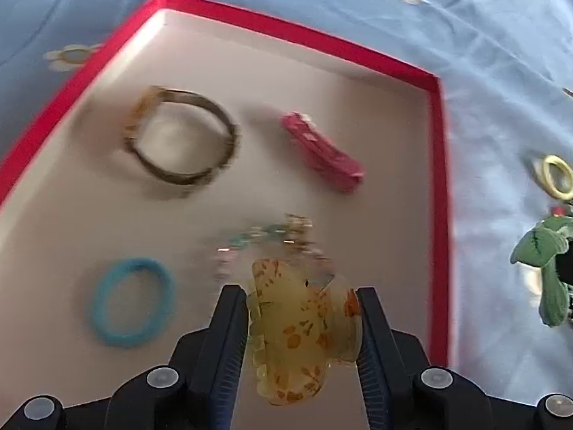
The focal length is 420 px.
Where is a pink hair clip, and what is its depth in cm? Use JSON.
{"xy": [323, 155], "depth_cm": 23.0}
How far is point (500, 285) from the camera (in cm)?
21.5
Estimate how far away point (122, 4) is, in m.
0.304
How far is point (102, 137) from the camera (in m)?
0.212
